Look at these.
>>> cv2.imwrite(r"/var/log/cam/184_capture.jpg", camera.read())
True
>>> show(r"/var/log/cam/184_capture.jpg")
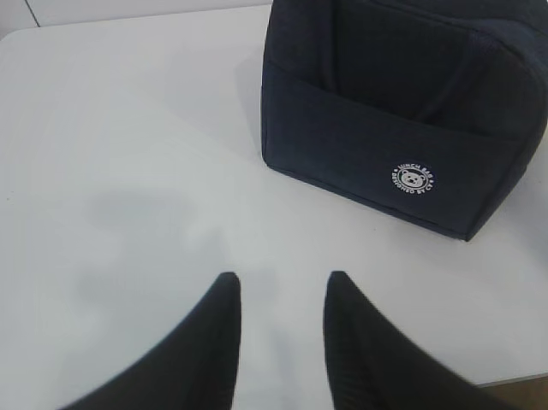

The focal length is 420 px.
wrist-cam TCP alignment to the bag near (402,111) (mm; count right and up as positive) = (87, 19)
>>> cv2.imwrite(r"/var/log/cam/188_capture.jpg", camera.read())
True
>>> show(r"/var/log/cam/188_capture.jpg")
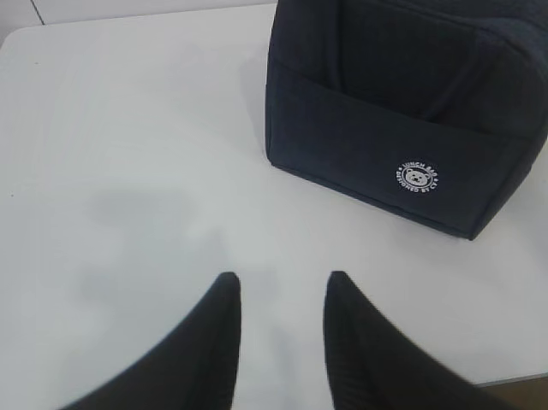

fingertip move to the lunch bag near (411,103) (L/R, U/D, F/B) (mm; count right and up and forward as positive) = (91, 25, 195)
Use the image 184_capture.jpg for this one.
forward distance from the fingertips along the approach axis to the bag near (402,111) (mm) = 196
